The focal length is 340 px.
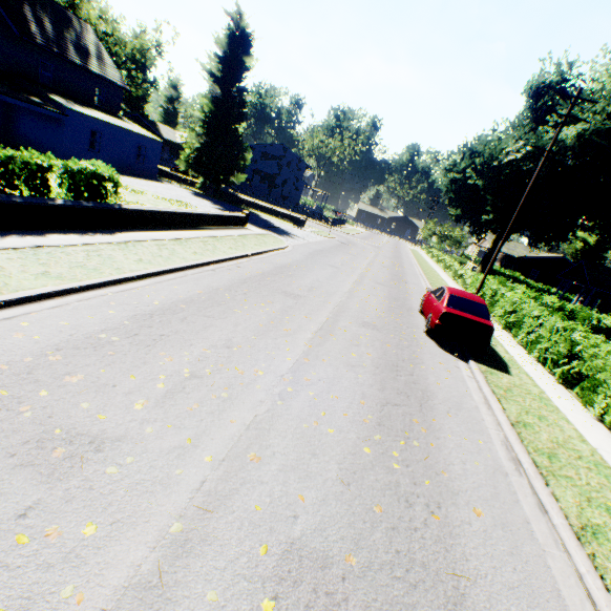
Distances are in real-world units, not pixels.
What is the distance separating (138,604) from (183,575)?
1.13 ft

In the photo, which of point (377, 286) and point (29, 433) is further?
point (377, 286)

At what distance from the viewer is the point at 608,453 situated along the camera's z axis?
277 inches

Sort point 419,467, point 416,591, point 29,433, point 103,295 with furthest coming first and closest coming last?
point 103,295 → point 419,467 → point 29,433 → point 416,591

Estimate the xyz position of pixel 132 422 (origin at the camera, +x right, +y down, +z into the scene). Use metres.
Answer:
(-2.05, 1.39, 3.96)

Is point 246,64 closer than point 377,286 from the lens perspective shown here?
No

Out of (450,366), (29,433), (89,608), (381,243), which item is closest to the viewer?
(89,608)

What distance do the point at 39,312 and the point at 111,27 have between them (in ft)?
151

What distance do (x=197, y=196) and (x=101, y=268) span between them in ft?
79.9

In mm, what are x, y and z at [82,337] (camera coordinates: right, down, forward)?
(-3475, 506, 5250)

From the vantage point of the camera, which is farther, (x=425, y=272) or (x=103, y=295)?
(x=425, y=272)

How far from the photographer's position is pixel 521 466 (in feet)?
18.7

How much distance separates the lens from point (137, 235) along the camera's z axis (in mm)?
11386

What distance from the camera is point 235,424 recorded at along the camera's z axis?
4.46 meters

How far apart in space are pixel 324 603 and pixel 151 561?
58.4 inches

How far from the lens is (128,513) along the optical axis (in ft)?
9.73

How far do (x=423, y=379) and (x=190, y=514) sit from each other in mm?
6139

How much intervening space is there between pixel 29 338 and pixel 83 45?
37508mm

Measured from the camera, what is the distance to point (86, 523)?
279cm

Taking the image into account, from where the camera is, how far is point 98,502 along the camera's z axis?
298 centimetres

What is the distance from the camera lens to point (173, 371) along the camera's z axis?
5.15 metres

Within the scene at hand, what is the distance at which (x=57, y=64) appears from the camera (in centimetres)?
2682

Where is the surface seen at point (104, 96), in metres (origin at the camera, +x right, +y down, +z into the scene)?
(-18.32, -19.06, 31.36)
